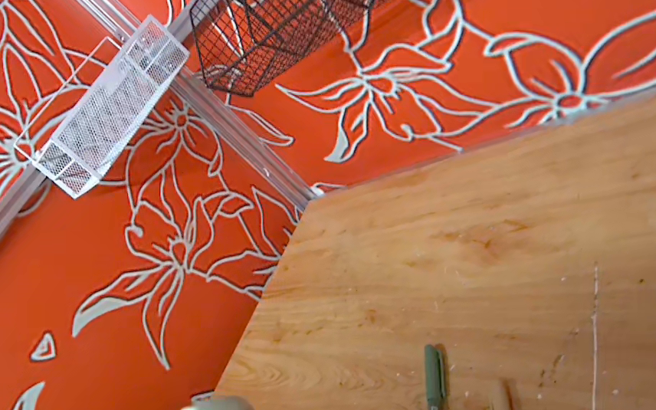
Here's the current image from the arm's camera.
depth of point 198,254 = 900 millimeters.
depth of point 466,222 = 662 millimeters.
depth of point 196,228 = 906 millimeters.
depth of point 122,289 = 799 millimeters.
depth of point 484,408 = 494 millimeters.
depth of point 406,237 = 729 millimeters.
